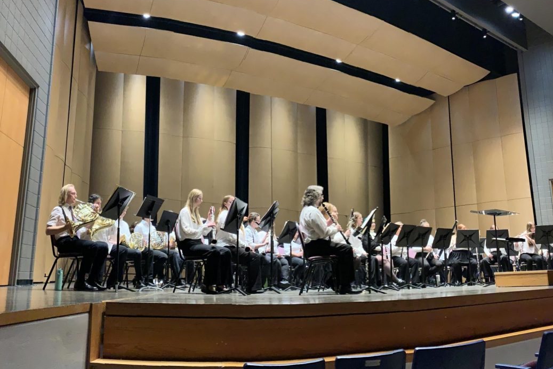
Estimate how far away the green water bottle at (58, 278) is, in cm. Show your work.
Endpoints: (59, 268), (58, 290)
Physical span ≈ 29.1 cm
Span in pixels = sqrt((59 - 58)^2 + (290 - 268)^2) = 22 px
Focal length ≈ 510 px
Distance from the camera = focal length * physical span / span in pixels = 510 * 29.1 / 22 = 674.6 cm
